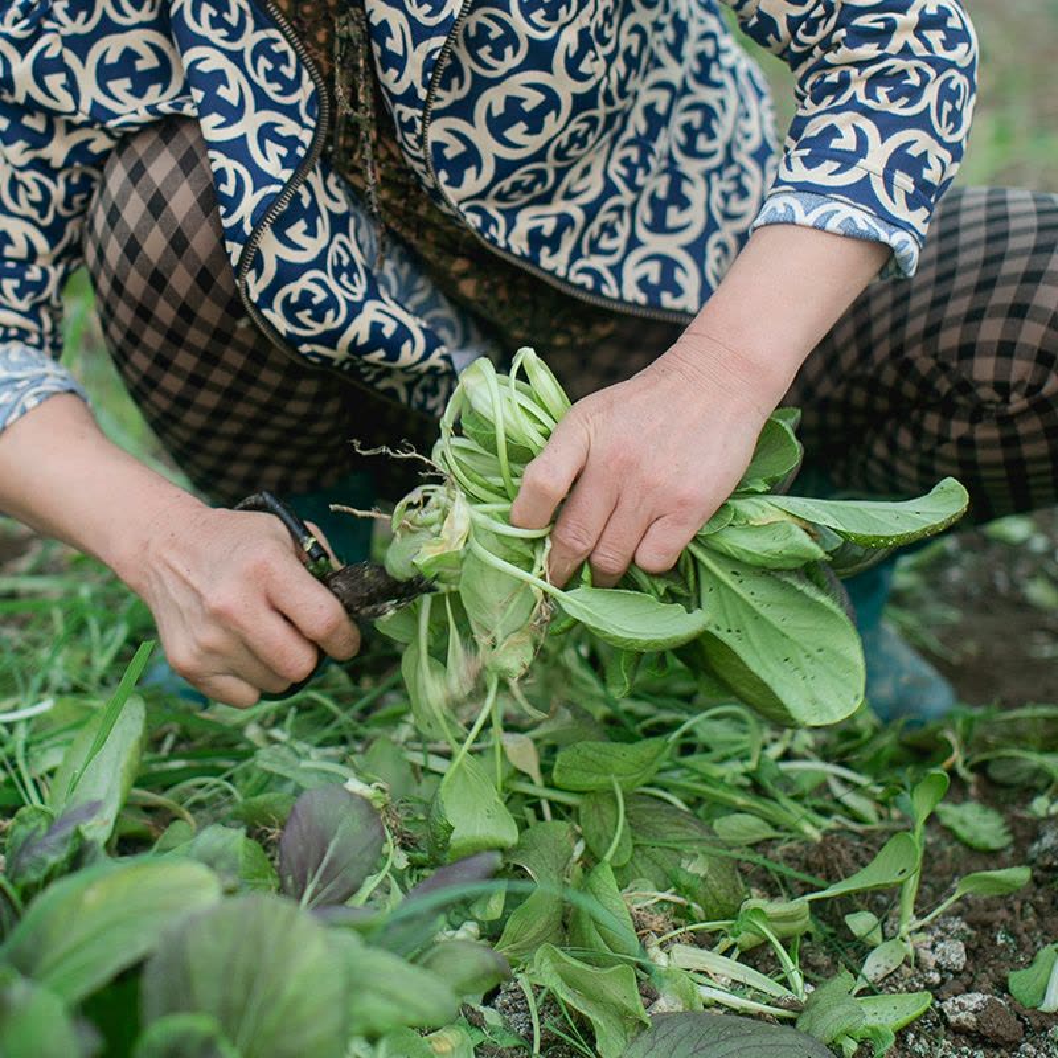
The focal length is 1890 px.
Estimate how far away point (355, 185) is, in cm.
111.2
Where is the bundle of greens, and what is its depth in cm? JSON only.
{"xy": [685, 611], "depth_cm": 93.1}
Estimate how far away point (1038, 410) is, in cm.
108.3
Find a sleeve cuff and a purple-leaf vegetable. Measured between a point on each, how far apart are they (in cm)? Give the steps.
Sleeve cuff: pixel (843, 225), depth: about 94.3 cm
Purple-leaf vegetable: pixel (328, 845), depth: about 87.2 cm
Difference across the image: about 38.9 cm
Depth difference = 94.3 - 87.2 = 7.1 cm
Total distance = sqrt(difference across the image^2 + depth difference^2) = sqrt(38.9^2 + 7.1^2) = 39.5 cm
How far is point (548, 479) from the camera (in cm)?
90.8
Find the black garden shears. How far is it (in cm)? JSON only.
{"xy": [344, 579], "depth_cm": 98.0}
